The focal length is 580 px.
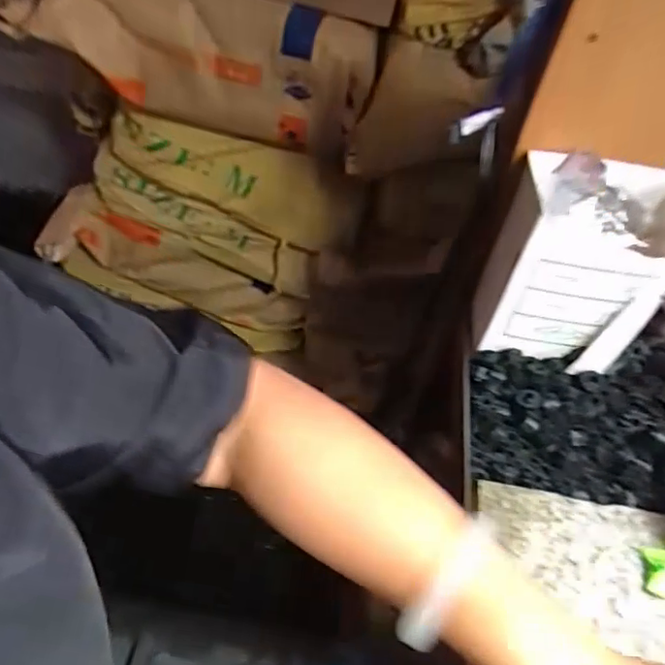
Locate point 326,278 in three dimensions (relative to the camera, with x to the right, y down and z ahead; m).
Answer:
(-0.014, -0.093, 1.107)

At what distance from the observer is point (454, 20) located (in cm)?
86.8

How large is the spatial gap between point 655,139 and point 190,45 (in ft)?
2.23

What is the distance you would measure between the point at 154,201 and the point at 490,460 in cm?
89.2

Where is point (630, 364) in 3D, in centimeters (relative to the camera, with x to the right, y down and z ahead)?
(24.9, 3.0, 49.2)

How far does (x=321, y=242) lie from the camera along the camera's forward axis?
108.0 cm

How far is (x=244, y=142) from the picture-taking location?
100.0 cm

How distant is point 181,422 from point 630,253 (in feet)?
1.20

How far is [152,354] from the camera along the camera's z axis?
0.26 m

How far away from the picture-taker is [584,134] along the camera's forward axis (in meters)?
0.47

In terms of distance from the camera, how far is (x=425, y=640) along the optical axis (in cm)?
24.7

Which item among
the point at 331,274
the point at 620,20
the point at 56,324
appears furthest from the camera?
the point at 331,274

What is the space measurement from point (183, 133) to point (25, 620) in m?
0.92

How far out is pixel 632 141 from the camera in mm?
477

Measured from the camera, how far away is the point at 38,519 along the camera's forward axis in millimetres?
219

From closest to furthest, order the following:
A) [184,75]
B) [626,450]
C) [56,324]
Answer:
[56,324] → [626,450] → [184,75]

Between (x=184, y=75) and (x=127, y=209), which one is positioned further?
(x=127, y=209)

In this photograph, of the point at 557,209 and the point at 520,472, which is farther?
the point at 557,209

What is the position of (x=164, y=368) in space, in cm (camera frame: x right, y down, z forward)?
(-7.6, 1.8, 25.8)

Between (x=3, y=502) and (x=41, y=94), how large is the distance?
57.45 inches

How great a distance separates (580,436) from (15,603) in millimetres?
398

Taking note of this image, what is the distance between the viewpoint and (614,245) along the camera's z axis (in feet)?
1.52
